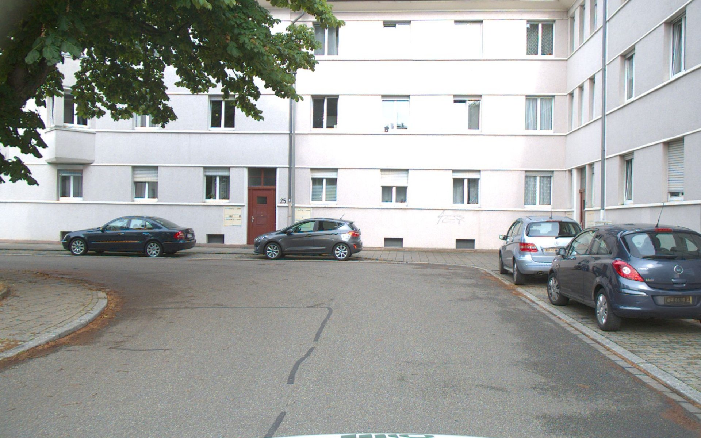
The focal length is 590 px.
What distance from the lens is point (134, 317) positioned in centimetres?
924

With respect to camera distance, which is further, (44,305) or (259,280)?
(259,280)

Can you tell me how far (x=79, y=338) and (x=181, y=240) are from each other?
1417cm

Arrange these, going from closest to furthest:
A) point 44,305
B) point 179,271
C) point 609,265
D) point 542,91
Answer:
point 609,265
point 44,305
point 179,271
point 542,91

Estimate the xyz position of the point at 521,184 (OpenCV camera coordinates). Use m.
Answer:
(6.95, -1.25, 24.70)

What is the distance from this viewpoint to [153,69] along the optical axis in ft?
48.1

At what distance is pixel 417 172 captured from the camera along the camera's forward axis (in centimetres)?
2502

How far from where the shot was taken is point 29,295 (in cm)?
1039

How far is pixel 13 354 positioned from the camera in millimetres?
6749

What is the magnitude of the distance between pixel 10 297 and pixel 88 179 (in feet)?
57.1

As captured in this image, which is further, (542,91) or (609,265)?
(542,91)

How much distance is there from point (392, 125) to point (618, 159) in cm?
986

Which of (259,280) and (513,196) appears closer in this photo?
(259,280)

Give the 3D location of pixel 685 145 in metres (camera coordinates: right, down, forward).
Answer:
(8.02, -1.62, 14.38)

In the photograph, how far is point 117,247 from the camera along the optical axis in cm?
2173

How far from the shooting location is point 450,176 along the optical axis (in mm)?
24954

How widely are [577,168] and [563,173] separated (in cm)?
135

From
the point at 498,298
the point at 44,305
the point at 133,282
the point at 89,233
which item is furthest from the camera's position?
the point at 89,233

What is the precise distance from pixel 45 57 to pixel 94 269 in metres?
9.72

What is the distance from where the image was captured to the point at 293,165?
78.5ft

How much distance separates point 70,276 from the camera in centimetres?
1512

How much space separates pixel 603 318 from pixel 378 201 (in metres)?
16.9

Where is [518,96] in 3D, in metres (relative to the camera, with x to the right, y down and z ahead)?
(6.79, -4.74, 24.71)
